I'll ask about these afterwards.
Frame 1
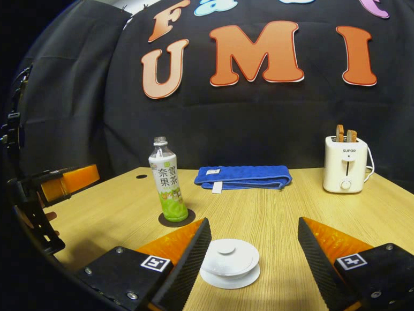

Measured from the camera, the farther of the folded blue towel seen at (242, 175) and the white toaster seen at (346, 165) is the folded blue towel.
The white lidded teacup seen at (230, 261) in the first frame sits 0.180 metres from the camera.
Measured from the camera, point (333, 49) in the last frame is 0.401 metres away.
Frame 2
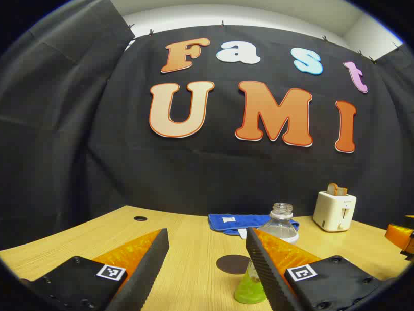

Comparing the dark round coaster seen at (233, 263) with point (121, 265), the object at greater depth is the dark round coaster seen at (233, 263).
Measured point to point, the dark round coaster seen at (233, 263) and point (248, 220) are 0.298 metres apart.
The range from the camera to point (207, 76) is 0.738 metres.
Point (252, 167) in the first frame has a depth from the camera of 0.670 metres.
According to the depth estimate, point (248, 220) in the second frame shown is 0.592 metres from the camera.
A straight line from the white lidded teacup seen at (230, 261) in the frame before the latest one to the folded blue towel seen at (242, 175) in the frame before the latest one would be 0.425 metres long.
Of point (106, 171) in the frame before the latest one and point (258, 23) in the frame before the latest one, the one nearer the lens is point (258, 23) in the frame before the latest one.
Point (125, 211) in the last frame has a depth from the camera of 0.618 metres.
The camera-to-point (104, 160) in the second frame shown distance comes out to 0.699 metres.
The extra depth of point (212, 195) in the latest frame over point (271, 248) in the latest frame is 0.589 metres.
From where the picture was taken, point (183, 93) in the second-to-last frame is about 0.733 metres away.
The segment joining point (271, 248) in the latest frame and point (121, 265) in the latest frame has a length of 0.110 metres.
